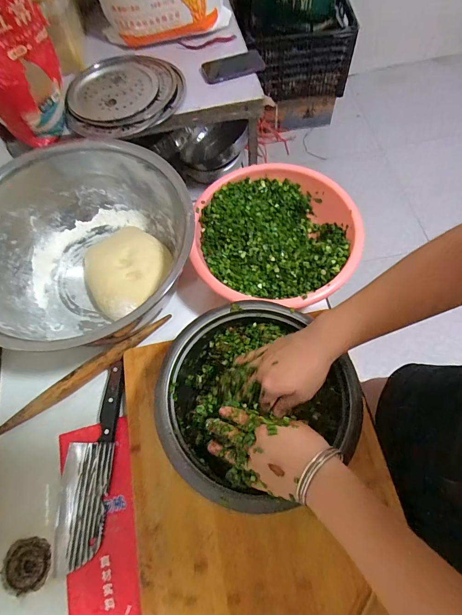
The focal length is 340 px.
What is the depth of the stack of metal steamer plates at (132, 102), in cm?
80.9
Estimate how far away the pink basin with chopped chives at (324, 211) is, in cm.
61.4
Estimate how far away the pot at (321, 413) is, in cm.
47.0
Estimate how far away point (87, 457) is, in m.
0.517
